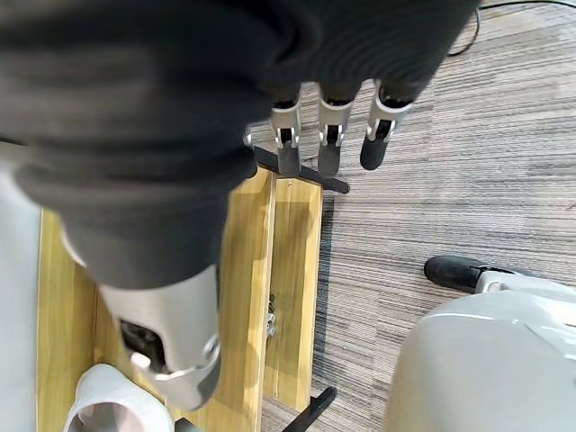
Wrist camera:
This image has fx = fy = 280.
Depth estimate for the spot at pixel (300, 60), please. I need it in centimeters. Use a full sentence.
Relative to the camera, the spot at pixel (300, 60) sits at a depth of 6.1 cm.

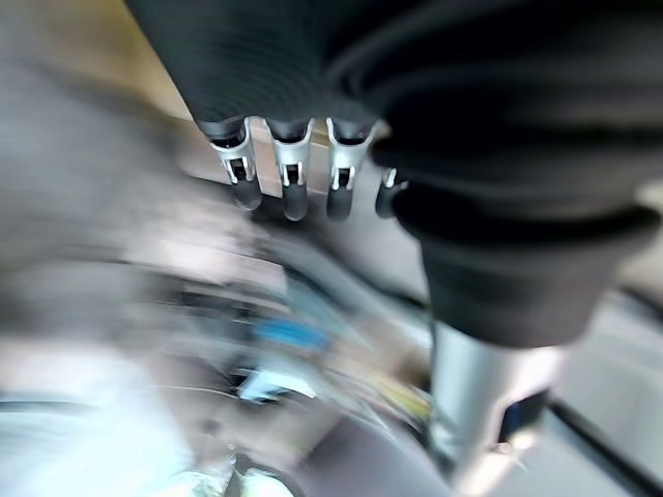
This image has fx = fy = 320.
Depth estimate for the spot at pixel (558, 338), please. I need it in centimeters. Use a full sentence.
Relative to the camera, the spot at pixel (558, 338) sits at a depth of 7.2 cm.

